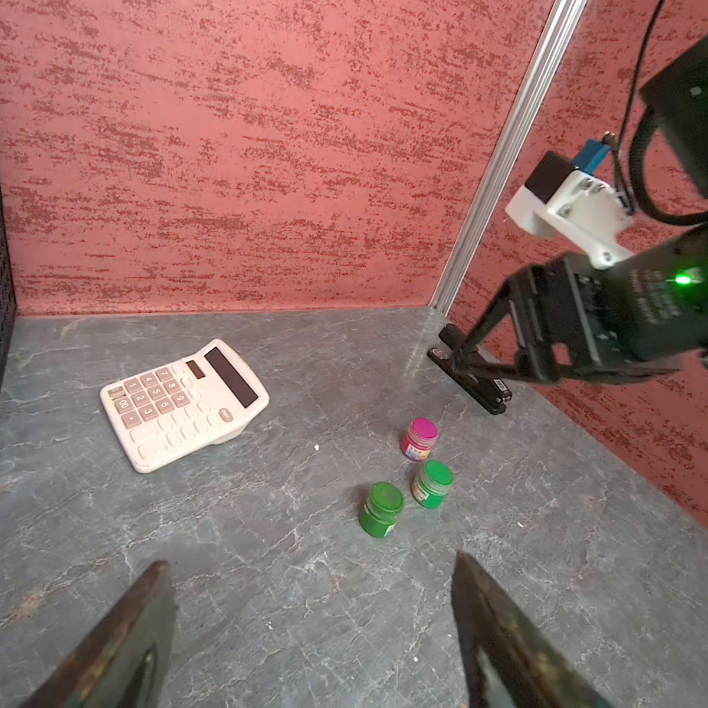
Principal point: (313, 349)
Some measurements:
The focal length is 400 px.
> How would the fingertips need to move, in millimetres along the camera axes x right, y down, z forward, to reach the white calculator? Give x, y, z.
(-134, 4, 321)
